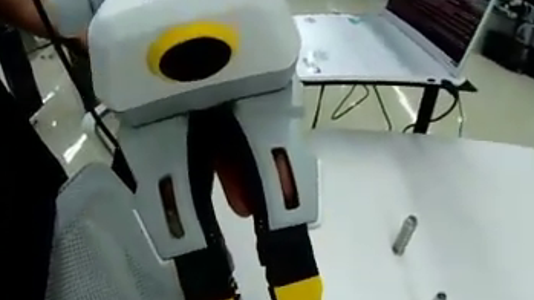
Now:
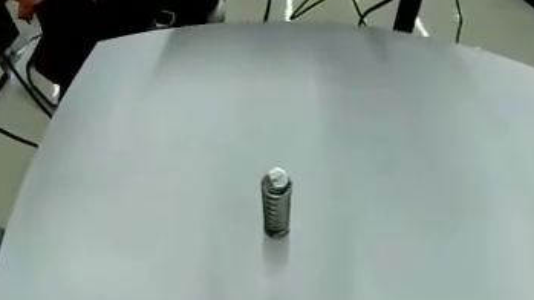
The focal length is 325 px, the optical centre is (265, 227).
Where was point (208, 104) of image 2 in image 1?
[337, 186]
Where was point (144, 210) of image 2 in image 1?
[323, 244]
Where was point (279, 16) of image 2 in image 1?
hidden
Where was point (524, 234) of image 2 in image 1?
[515, 246]
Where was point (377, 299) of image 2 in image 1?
[451, 279]
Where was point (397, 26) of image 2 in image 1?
[416, 130]
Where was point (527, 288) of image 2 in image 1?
[521, 272]
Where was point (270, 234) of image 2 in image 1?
[396, 253]
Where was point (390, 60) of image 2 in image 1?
[427, 156]
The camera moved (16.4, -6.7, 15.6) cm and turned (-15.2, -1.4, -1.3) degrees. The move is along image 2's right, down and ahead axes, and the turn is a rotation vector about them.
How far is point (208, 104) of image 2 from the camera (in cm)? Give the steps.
Same point in image 1: (337, 186)
Lens distortion: too large to triangulate
Depth by eye ≈ 26.1 cm
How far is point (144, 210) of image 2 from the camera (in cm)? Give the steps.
Same point in image 1: (323, 244)
Lens distortion: too large to triangulate
Depth by eye ≈ 21.7 cm
